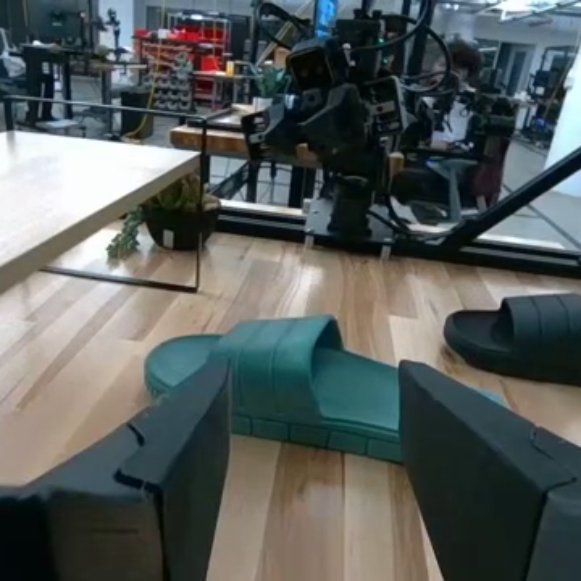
A crop window is centered on the black slide at (541, 341). To re-center it on the teal slide at (315, 396), which way should it slide, left or right?
[1] right [2] left
2

Which way would a fan aimed from the black slide at (541, 341) at the teal slide at (315, 396) push the air, left or right as seen by the camera?
[1] right [2] left
2

